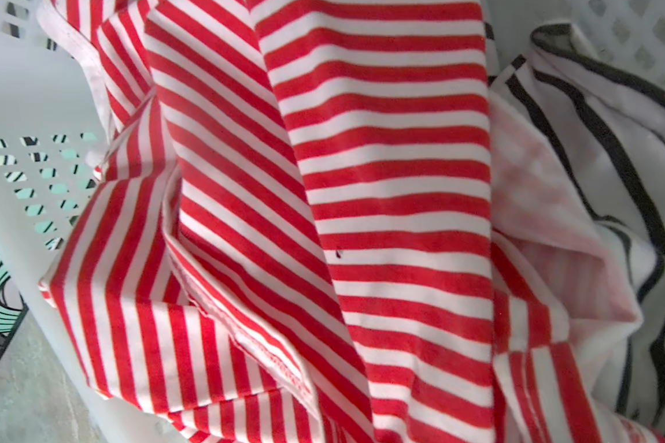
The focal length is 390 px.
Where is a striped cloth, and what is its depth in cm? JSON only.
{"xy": [390, 231], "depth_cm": 9.5}
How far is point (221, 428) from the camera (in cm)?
14.7
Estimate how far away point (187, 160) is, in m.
0.132
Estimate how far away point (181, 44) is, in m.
0.140
